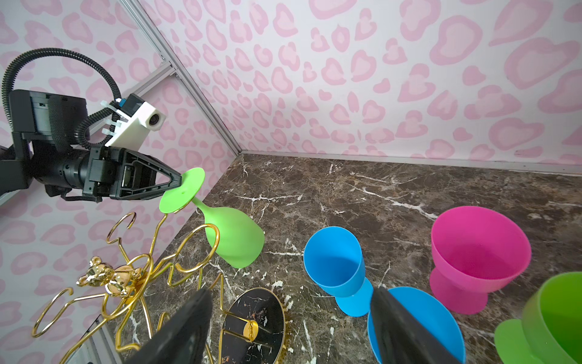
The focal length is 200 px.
Input: From the camera's view, which side of the gripper is the pink cup on, right or left? Format: JSON
Output: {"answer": "right"}
Input: After a pan to centre the pink cup that stops halfway, on which side of centre does the pink cup remain, left or right? Format: JSON
Output: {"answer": "right"}
